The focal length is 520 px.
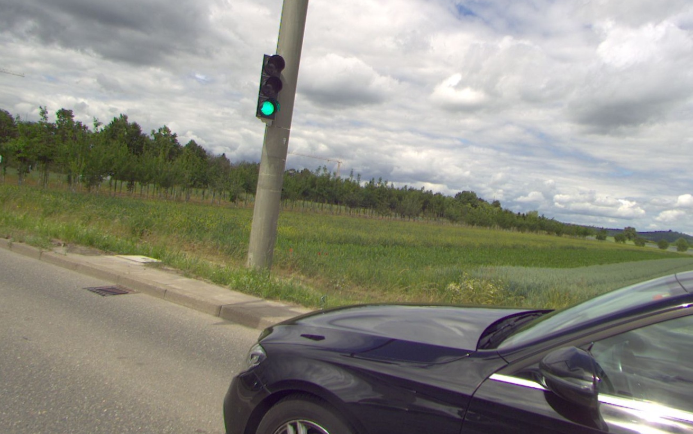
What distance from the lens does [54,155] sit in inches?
1678

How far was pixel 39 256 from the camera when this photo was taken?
27.8ft

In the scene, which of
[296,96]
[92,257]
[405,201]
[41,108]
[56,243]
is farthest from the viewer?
[405,201]

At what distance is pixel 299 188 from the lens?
62.7m

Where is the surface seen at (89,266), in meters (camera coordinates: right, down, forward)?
(-3.65, 0.68, 7.72)

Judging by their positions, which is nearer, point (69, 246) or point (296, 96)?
point (296, 96)

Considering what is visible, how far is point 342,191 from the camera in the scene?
232 ft

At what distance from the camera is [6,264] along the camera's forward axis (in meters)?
7.85

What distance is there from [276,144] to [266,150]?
18 centimetres

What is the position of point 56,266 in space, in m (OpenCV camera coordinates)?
(-4.31, 0.70, 8.11)

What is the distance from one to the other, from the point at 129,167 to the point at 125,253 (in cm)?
3853

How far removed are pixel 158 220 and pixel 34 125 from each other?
27.4m

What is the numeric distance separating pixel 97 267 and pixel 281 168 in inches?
116

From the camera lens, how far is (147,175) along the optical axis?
45.0 meters

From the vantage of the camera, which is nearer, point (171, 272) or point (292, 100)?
point (292, 100)

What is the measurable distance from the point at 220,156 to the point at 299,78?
55.2 m

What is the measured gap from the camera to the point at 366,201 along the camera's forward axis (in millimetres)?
73879

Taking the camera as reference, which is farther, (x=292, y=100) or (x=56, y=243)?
(x=56, y=243)

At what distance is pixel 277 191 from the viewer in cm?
759

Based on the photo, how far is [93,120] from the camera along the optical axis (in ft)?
147

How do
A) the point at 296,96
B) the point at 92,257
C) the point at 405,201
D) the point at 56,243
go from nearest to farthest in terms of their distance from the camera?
the point at 296,96 < the point at 92,257 < the point at 56,243 < the point at 405,201

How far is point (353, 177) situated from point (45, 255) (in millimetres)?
68005

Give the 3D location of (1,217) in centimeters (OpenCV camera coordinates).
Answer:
(-698, -1, 1112)
